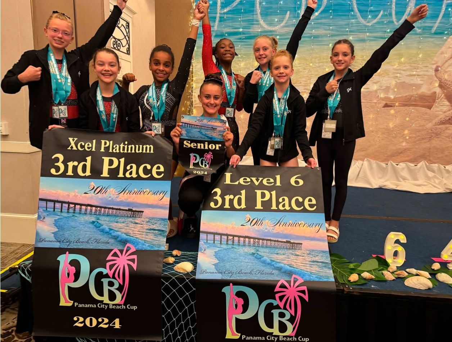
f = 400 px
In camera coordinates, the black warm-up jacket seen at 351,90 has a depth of 9 ft.
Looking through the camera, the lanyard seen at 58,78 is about 8 ft away.
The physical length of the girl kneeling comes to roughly 3 ft.
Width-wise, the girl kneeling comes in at 1 ft.
